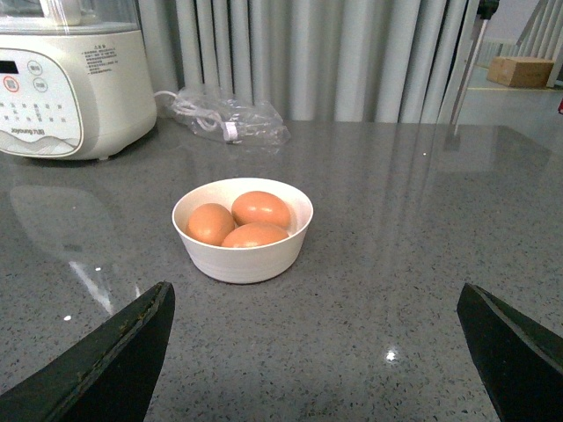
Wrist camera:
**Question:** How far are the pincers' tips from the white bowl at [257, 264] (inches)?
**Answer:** 6.4 in.

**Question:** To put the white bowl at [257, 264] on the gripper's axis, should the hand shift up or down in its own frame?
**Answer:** Down.

